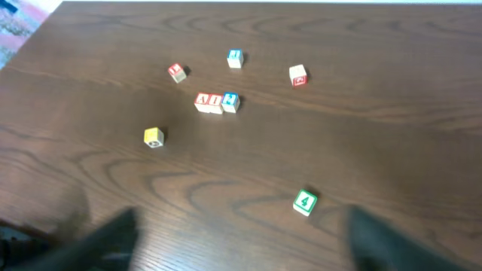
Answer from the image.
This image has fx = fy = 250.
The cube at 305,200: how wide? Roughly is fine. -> 3 centimeters
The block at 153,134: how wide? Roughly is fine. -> 4 centimeters
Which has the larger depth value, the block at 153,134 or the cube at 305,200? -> the block
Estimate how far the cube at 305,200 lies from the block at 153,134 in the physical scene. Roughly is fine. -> 33 centimeters
